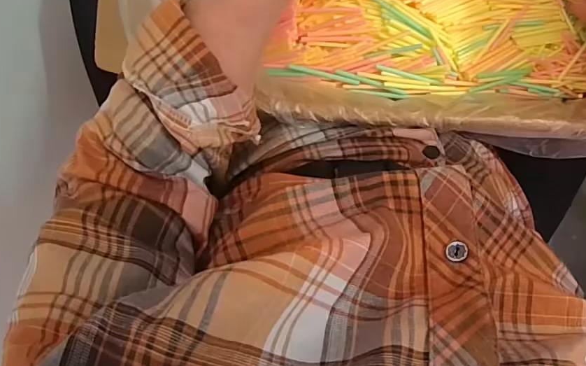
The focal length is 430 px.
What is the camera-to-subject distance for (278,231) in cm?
22.3

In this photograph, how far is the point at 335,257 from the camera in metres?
0.181

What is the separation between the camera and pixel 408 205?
0.232m

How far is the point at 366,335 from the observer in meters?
0.184

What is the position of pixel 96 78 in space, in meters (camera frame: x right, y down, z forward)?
(-0.199, -0.084, 0.382)

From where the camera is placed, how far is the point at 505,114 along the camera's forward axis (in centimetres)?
28.5

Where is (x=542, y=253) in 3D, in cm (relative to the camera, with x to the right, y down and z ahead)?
(15.8, 5.3, 24.8)

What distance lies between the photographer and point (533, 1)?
1.051 ft

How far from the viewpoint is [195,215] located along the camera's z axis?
0.243 meters

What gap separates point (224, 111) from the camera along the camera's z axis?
0.826 ft

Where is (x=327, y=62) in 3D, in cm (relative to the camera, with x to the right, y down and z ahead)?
(2.7, -9.7, 34.3)

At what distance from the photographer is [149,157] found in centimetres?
25.1
